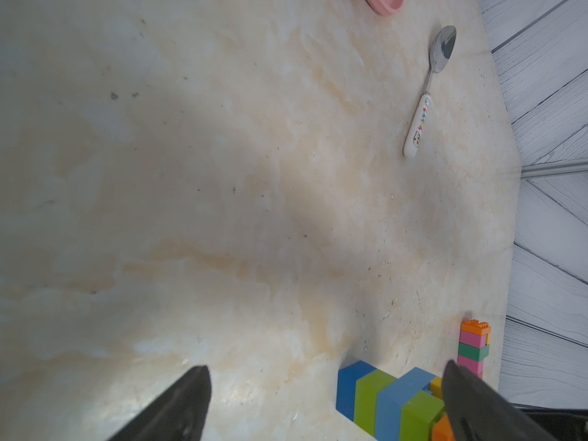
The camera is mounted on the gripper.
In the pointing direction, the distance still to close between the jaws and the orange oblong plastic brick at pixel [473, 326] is 24 cm.
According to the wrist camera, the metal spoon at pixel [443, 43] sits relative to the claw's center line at 15 cm up.
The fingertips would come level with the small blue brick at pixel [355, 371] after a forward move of 7 cm.
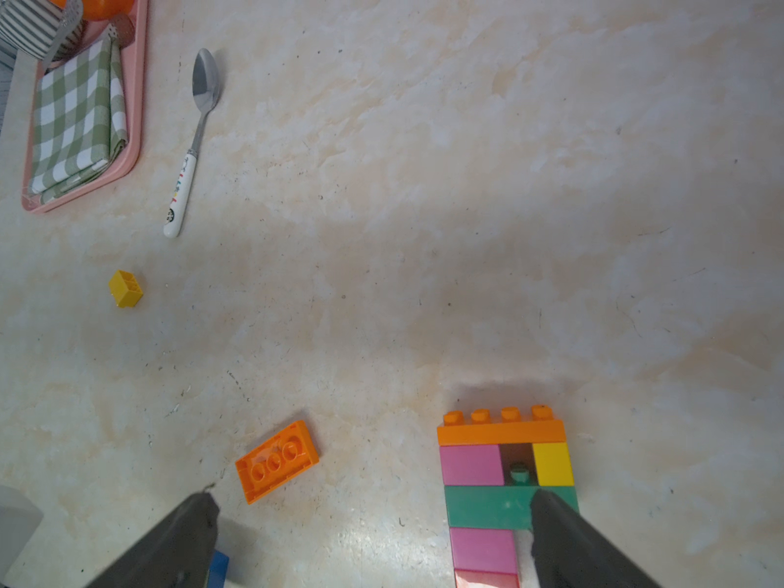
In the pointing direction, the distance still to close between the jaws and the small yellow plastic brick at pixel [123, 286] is 24 cm.
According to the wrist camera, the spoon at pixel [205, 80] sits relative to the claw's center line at 13 cm up.
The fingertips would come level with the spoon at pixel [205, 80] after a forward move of 32 cm.
